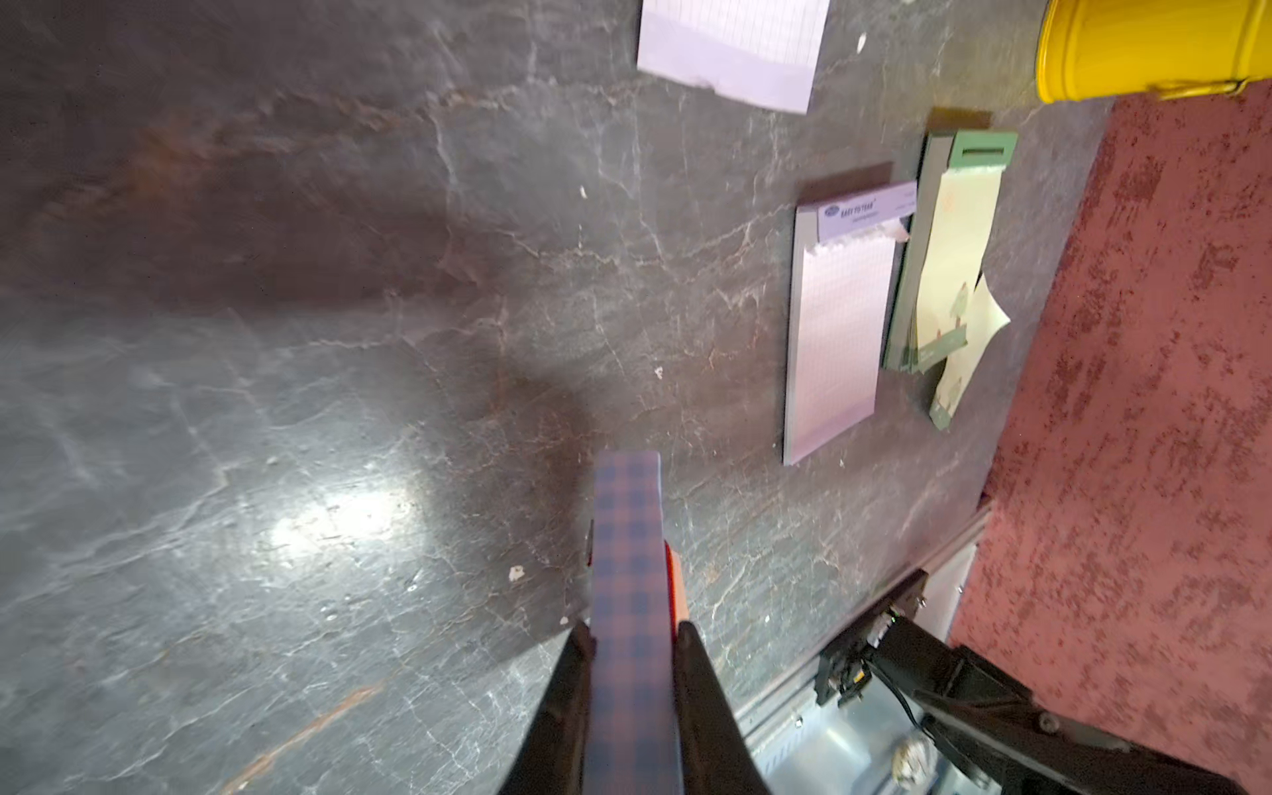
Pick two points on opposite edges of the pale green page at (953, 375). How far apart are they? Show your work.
True span ≈ 12.1 cm
Edges: (931, 418), (994, 300)
Apparent span = sqrt((994 - 931)^2 + (418 - 300)^2) = 134 px
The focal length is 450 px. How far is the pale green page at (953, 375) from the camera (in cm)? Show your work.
Distance = focal length * true span / apparent span = 450 * 12.1 / 134 = 40.6 cm
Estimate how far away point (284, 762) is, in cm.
15.9
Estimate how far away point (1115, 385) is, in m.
0.526
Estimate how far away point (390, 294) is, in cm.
13.5
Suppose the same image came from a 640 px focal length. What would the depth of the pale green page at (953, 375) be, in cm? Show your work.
Distance = focal length * true span / apparent span = 640 * 12.1 / 134 = 57.8 cm
